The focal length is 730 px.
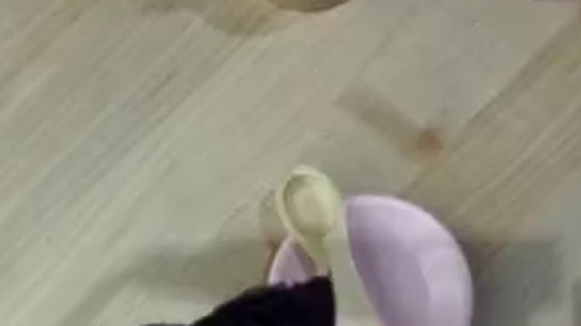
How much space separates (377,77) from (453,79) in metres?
0.032

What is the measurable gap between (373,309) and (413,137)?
7.7 cm

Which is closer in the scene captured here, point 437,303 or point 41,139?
point 437,303

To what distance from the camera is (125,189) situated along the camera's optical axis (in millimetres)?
301

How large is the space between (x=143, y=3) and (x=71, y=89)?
1.87 inches

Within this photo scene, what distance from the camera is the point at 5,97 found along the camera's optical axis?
1.026ft

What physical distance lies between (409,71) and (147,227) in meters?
0.127

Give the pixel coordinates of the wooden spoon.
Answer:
(347, 295)

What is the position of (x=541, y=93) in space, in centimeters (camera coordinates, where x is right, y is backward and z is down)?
(10.7, -30.7, -2.9)

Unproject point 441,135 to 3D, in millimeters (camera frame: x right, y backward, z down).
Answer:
(63, -304, -11)

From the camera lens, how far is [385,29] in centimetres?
31.7

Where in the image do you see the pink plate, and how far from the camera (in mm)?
(407,293), 283 mm

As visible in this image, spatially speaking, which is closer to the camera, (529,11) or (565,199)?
(565,199)

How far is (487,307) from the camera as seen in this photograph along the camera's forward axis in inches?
11.22

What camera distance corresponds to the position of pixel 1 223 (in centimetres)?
29.9

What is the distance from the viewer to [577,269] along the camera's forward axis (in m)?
0.288

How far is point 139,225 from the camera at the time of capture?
0.975 ft

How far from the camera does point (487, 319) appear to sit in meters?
0.284

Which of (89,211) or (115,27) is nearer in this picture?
(89,211)
